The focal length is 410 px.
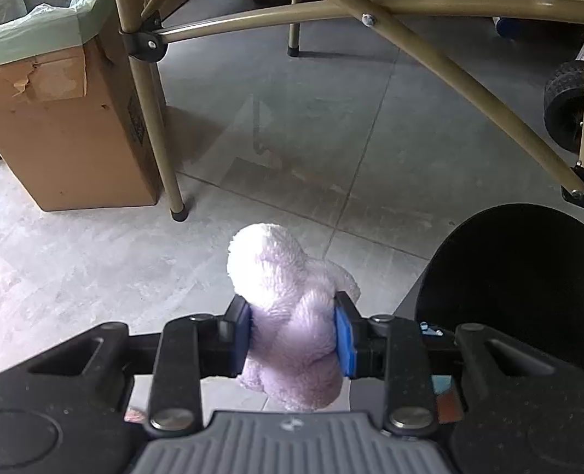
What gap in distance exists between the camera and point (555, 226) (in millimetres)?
294

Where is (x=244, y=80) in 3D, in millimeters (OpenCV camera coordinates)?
(-91, -298, 738)

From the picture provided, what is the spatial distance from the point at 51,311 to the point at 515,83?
3.302ft

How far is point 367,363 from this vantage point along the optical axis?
0.101m

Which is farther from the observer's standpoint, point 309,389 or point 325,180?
point 325,180

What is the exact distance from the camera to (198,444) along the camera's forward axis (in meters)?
0.056

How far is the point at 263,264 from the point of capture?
0.447ft

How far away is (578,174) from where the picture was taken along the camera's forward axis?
251 millimetres

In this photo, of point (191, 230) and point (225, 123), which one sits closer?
point (191, 230)

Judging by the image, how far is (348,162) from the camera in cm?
65.2

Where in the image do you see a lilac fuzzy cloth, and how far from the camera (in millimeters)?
(291, 321), 131 millimeters

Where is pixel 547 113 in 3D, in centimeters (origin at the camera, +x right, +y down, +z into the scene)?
(50.0, -22.9, 65.9)

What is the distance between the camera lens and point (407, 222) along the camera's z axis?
60.3 cm

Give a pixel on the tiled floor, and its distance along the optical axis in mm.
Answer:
[296,140], 669 mm

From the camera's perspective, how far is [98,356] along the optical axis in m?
0.080

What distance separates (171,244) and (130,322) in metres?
0.128

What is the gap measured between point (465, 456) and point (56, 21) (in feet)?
1.363

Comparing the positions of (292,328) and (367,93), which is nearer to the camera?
(292,328)

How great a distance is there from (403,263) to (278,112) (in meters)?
0.342
